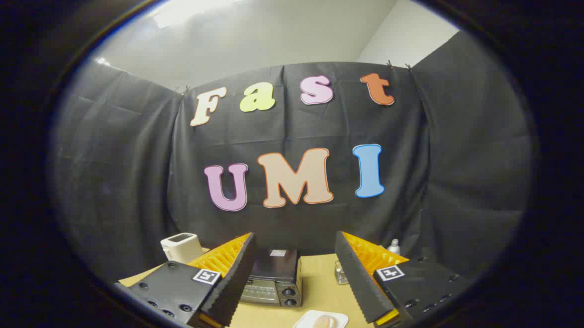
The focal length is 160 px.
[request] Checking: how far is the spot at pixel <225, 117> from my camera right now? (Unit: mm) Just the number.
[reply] 967
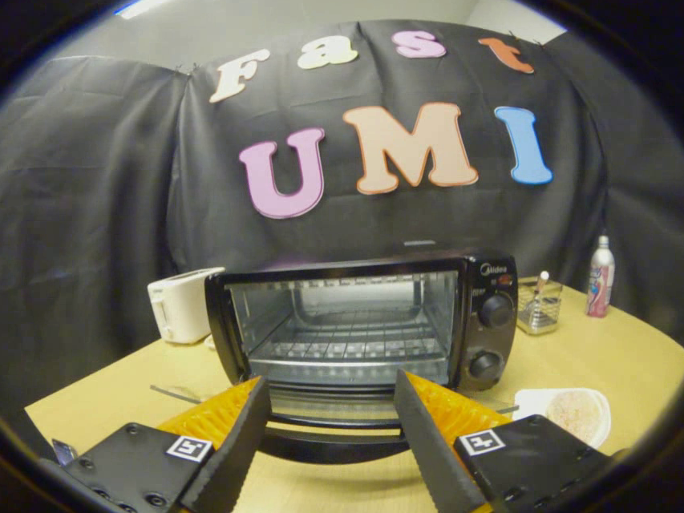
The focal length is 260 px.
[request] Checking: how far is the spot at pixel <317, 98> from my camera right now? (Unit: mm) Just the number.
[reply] 746
